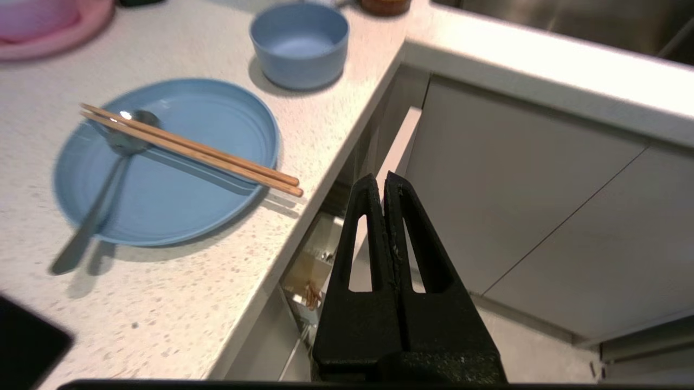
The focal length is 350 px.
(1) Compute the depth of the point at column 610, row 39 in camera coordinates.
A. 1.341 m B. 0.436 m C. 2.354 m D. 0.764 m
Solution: D
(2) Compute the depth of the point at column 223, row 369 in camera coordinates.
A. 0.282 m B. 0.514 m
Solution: A
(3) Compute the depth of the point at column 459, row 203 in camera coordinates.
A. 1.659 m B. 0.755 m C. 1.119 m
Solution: B
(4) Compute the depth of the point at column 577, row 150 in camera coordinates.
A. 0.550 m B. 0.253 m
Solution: A
